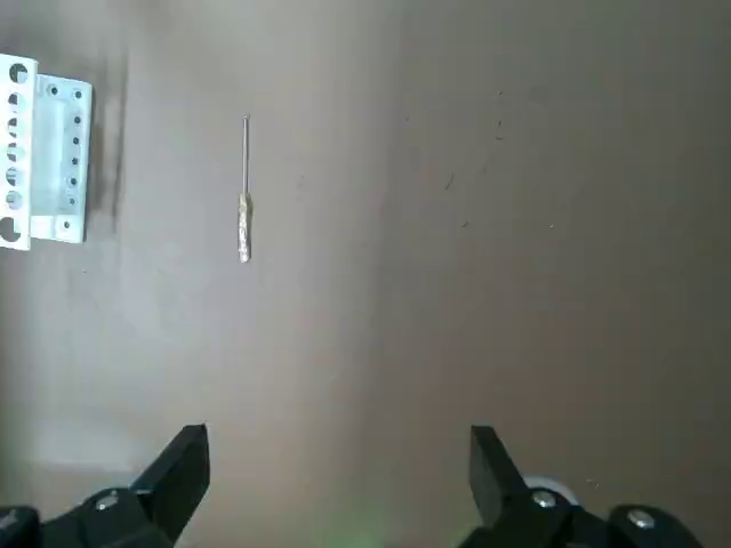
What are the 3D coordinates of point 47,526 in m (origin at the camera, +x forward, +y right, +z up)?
(0.096, -0.069, -0.055)

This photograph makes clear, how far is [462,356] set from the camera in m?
0.607

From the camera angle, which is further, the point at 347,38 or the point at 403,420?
the point at 403,420

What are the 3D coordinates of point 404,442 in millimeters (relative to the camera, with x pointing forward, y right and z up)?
(630, 54, -238)

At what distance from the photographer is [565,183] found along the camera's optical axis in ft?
1.850

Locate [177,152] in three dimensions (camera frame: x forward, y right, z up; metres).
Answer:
(0.594, -0.256, 0.167)

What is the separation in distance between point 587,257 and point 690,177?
0.515 feet

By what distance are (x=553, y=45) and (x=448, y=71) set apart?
0.131 meters

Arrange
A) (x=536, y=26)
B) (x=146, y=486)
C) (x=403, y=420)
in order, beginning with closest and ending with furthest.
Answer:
(x=146, y=486), (x=536, y=26), (x=403, y=420)

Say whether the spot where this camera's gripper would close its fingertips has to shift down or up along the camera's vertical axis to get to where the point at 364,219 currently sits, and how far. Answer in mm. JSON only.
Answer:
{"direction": "up", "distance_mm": 129}

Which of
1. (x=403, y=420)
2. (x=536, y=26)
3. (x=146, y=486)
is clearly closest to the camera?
(x=146, y=486)

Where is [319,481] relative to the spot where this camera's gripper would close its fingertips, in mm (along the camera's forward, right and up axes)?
(493, -62, -248)

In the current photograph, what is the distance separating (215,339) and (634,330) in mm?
574

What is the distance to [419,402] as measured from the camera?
62.0cm

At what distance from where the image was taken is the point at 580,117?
0.551 meters

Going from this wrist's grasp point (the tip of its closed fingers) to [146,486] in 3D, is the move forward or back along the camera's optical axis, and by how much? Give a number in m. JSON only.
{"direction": "back", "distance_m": 0.049}

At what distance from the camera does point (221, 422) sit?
2.120 ft

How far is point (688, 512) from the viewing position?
61.5 centimetres

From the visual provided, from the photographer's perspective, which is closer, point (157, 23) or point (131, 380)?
point (157, 23)

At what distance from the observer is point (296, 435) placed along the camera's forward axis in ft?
2.102

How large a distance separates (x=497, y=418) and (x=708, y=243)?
1.165 feet

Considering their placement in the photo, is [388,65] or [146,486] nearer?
[146,486]

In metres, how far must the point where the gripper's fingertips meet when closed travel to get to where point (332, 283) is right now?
0.453

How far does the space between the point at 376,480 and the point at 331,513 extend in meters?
0.087

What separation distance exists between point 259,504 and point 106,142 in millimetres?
564

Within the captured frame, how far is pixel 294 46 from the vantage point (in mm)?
563

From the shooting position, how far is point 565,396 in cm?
60.4
